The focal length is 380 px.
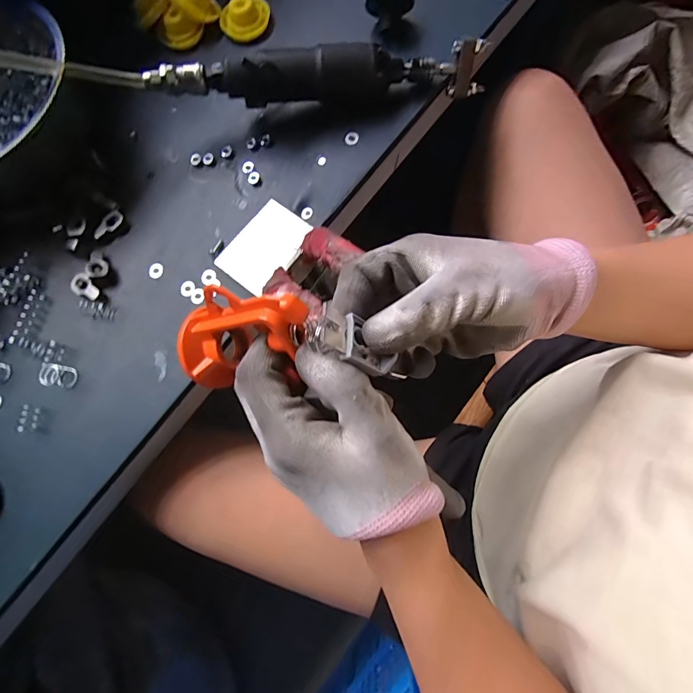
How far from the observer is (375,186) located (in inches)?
15.60

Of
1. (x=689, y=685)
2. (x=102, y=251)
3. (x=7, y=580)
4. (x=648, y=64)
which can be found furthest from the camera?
(x=648, y=64)

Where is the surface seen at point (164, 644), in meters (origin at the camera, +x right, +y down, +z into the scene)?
(-0.320, 0.526, 0.674)

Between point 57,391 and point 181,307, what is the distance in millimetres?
121

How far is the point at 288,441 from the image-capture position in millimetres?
178

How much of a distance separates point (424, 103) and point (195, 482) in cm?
40.0

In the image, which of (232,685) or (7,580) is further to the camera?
(232,685)

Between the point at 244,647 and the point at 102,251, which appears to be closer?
the point at 102,251

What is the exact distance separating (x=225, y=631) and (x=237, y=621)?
30 mm

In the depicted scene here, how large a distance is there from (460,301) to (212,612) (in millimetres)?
855

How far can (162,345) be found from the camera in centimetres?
31.4

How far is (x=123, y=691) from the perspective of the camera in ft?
2.009

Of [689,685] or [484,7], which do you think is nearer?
[689,685]

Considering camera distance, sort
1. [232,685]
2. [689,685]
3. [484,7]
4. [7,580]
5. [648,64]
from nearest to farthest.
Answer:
[689,685], [7,580], [484,7], [648,64], [232,685]

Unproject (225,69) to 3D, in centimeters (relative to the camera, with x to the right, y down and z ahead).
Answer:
(-9.8, -22.4, 30.9)

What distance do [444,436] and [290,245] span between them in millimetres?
288

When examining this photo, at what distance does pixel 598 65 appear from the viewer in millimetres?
492

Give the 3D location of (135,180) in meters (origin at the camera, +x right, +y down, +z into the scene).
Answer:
(-0.196, -0.154, 0.355)

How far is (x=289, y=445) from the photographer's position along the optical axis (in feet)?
0.583

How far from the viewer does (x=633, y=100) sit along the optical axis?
51.6 centimetres

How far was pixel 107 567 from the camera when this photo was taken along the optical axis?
27.92 inches

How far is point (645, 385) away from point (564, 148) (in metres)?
0.274

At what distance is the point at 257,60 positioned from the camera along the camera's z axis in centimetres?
30.6
